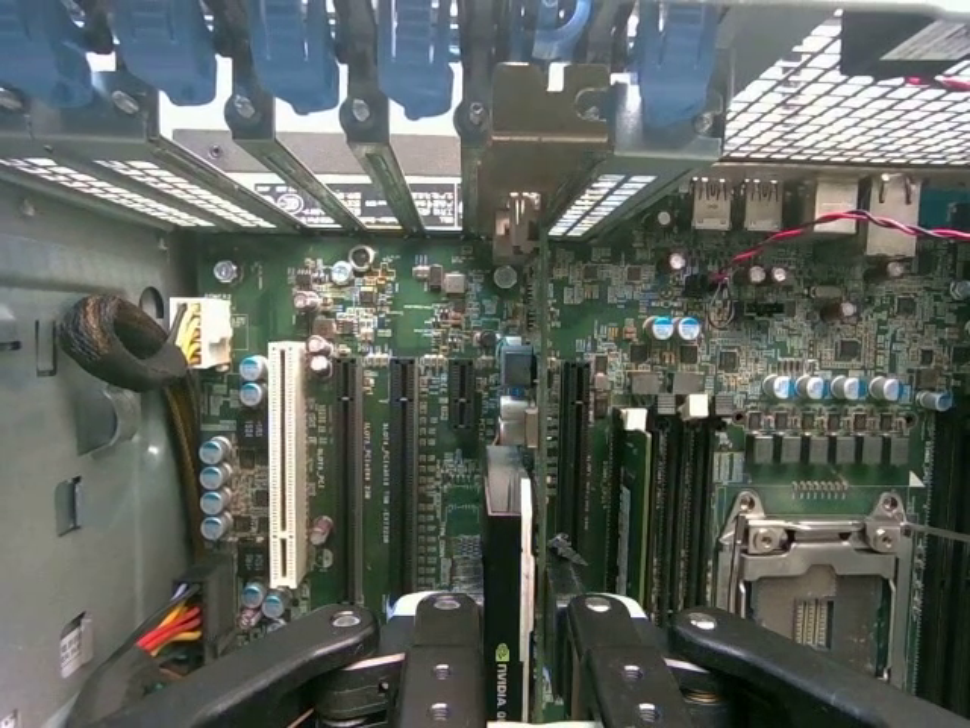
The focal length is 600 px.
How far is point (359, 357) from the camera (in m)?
0.214
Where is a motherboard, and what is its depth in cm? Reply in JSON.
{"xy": [716, 423], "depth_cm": 20.8}
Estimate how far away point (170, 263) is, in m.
0.206
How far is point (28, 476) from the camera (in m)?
0.143
